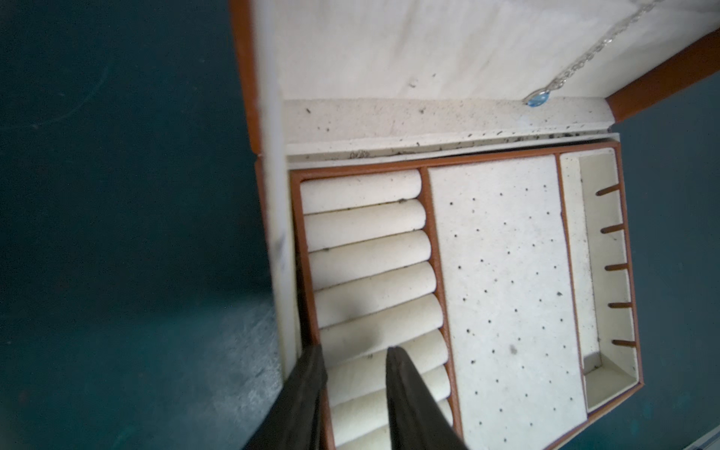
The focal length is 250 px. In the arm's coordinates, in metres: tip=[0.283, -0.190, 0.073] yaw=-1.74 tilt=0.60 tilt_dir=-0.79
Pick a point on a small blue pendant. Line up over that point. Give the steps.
Small blue pendant: at (538, 99)
Going straight down, the gripper lands at: (351, 353)
Gap right in the image: about 0.107 m
Gap up in the image: about 0.111 m
Image right, in the arm's axes = (cos(yaw), sin(yaw)) = (cos(-1.74), sin(-1.74)) = (-0.168, -0.986)
Image up, in the arm's axes = (-sin(yaw), cos(yaw)) = (0.986, -0.168)
Move = gap right * image right + gap up * image up = 0.107 * (-0.168, -0.986) + 0.111 * (0.986, -0.168) = (0.091, -0.124) m
New position = tip + move = (0.283, -0.190) + (0.091, -0.124) = (0.374, -0.314) m
Distance to move = sqrt(0.091^2 + (-0.124)^2) = 0.154 m
Lined up before the move (within 0.02 m)? 0.154 >= 0.02, so no
